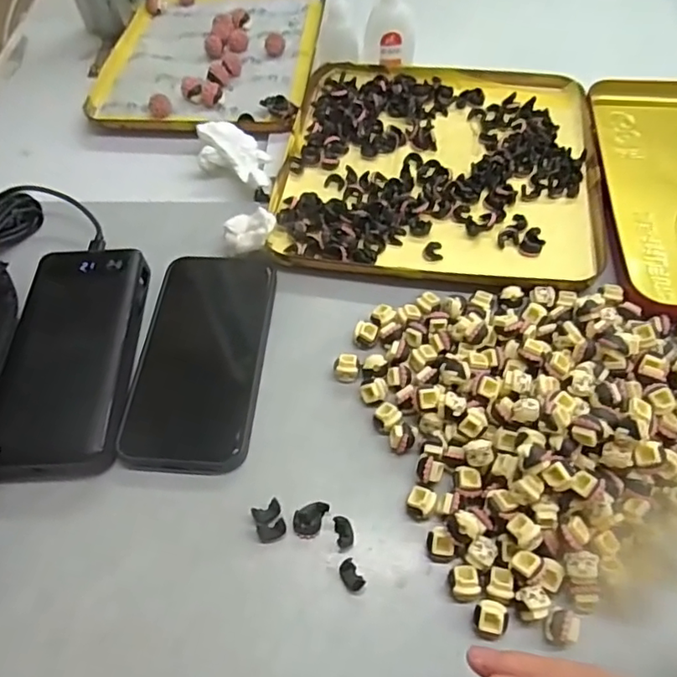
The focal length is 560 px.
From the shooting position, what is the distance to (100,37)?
1.989ft

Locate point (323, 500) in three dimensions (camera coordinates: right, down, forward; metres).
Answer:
(-0.008, 0.091, 0.316)

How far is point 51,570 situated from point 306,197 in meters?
0.30

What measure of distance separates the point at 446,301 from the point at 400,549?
16.1 centimetres

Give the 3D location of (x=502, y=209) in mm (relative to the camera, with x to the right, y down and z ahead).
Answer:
(124, -98, 427)

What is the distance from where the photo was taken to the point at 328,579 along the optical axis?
296 mm

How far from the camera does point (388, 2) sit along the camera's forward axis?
48.9 centimetres

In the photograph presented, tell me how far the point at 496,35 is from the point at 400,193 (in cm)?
55.7

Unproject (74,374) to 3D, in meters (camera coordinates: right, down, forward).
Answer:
(-0.161, 0.022, 0.344)

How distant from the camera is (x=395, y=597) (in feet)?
0.95

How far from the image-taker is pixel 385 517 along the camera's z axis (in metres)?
0.31

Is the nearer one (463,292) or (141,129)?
(463,292)

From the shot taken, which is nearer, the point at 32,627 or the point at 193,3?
the point at 32,627

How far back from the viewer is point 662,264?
0.41m

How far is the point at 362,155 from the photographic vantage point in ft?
1.54

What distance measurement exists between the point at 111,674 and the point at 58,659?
2.9 centimetres

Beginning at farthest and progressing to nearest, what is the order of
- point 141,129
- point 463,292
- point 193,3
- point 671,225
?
point 193,3 > point 141,129 > point 671,225 > point 463,292

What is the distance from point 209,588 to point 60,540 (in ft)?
0.29

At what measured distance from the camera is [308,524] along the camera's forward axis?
0.31m

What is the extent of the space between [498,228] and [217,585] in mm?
305

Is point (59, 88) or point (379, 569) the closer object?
point (379, 569)

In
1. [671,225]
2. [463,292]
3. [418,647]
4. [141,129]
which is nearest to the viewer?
[418,647]

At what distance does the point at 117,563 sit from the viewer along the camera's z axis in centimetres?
31.1
